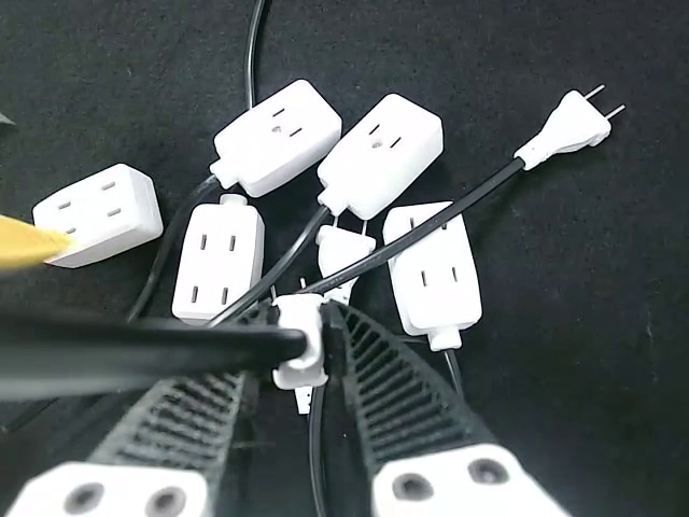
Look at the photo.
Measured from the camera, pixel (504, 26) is 23 centimeters away.
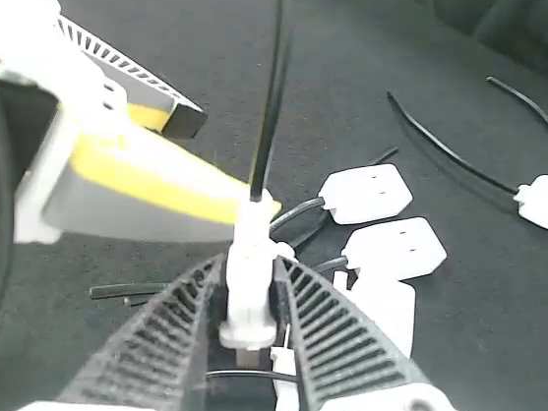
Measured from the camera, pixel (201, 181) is 11 centimeters away.
